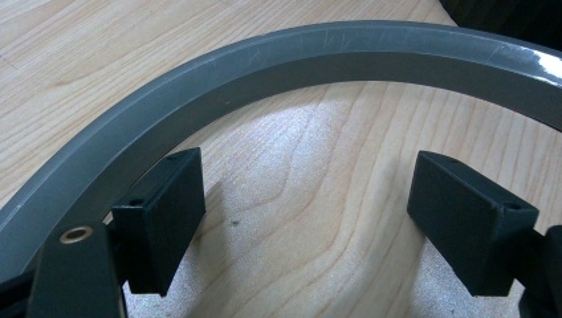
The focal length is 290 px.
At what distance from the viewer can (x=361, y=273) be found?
0.305 ft

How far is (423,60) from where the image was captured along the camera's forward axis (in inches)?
4.67

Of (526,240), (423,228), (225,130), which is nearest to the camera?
(526,240)

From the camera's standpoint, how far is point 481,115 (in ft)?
0.40

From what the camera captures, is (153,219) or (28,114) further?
(28,114)

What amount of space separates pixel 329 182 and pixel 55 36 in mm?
152

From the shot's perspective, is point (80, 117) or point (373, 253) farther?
point (80, 117)

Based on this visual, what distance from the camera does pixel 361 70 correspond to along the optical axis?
0.12 m

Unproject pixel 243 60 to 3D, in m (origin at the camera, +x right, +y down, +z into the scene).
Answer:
(-0.014, -0.037, 0.108)

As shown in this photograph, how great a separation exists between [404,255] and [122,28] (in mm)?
165

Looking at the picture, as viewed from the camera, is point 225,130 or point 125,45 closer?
point 225,130

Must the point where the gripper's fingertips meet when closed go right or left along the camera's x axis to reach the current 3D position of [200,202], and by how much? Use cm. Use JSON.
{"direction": "left", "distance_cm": 3.7}

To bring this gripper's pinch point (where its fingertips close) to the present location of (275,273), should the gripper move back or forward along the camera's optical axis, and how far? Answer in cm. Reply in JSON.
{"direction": "back", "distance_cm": 2.1}

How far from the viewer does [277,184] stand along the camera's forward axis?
10.7 cm

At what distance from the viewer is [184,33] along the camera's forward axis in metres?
0.14

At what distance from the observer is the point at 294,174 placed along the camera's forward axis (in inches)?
4.29

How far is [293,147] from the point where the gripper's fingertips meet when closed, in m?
0.01

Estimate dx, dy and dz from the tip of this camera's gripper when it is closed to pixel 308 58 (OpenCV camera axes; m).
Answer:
(0.001, -0.047, 0.001)

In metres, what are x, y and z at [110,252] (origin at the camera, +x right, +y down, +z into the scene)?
(-0.033, 0.018, 0.056)

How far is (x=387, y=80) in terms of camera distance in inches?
5.12

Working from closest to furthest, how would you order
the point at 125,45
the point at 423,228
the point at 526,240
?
the point at 526,240, the point at 423,228, the point at 125,45

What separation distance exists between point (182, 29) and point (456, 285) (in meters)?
0.16

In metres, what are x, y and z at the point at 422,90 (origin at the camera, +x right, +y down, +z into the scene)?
(0.063, -0.031, 0.128)

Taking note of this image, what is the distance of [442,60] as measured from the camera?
117mm

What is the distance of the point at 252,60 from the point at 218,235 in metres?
0.07

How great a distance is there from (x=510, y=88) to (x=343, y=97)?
6.8 centimetres

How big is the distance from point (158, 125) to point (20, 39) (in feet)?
0.35
